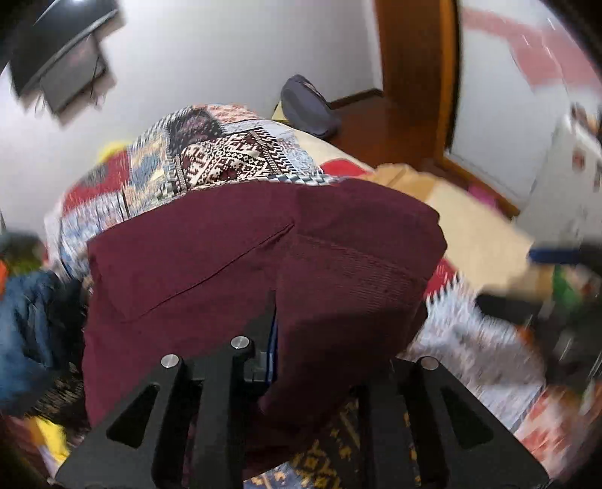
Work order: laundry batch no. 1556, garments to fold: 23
What's the z-distance of the point at 284,169 from the camera (cm)? No need to be exact. Close to 44 centimetres.
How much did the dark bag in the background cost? I can't tell its price from a photo.
From the camera's point of view, which is nearer: the point at 346,108 or the point at 451,322? The point at 451,322, by the look of it.
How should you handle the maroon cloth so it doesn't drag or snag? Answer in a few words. Grip firmly, lift clear, move slowly.
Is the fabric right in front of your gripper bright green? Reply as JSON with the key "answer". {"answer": "no"}
Please compare the point at 441,278 and the patterned bedspread at 233,154 and say which is nearer to the camera. The nearer one is the point at 441,278.
Find the difference in distance from the camera, the point at 420,179 versus the point at 239,344. Measure in cm. No need to be exact. The gap is 24 centimetres.
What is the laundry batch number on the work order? The laundry batch number is 1556.
